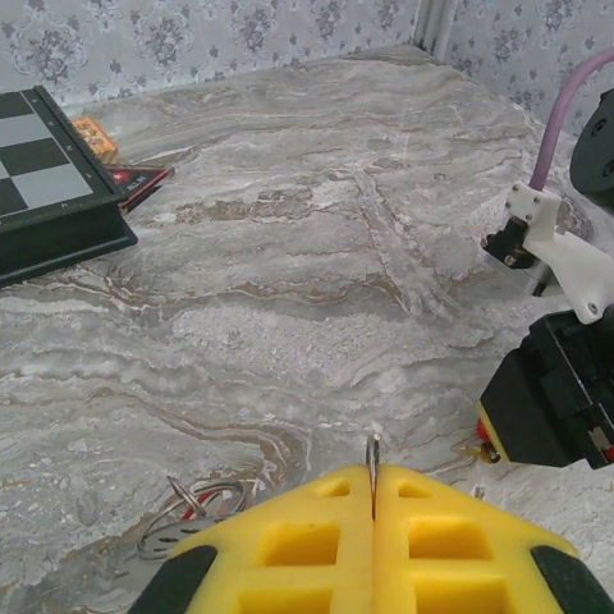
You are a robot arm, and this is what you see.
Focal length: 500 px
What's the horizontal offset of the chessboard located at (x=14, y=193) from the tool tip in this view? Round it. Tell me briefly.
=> Probably 24 centimeters left.
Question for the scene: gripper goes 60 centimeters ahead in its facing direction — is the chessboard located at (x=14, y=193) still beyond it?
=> nope
